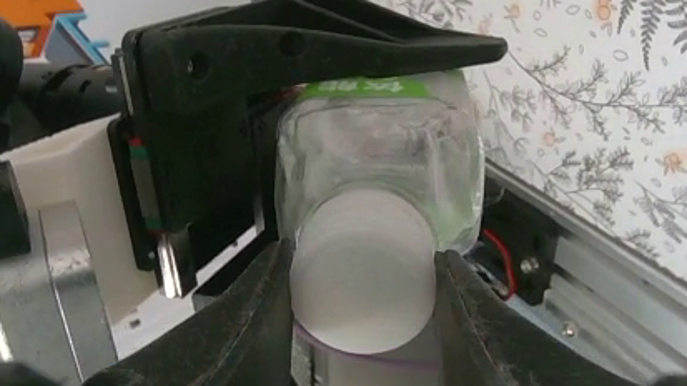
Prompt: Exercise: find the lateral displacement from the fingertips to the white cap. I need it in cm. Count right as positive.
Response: -0.2

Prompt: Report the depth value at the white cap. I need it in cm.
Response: 14.2

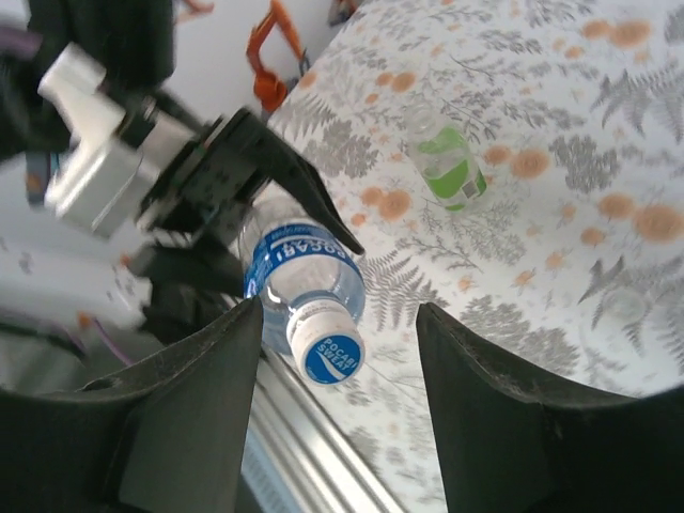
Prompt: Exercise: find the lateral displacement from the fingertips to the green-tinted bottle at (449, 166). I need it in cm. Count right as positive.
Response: 10.7

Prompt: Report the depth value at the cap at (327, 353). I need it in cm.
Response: 16.9

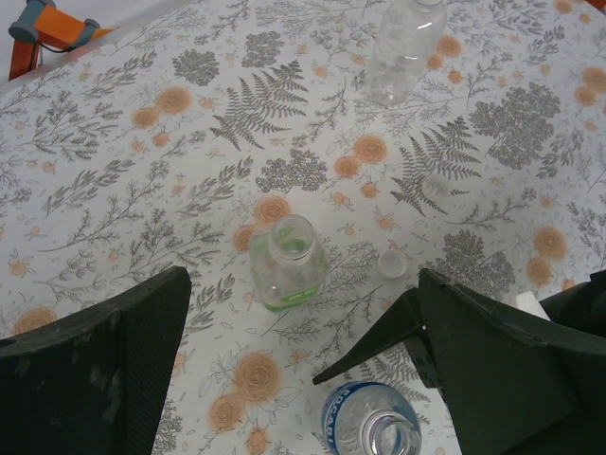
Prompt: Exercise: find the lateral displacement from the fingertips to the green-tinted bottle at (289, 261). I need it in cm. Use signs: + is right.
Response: -0.9

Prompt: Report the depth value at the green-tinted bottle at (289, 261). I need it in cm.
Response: 25.3

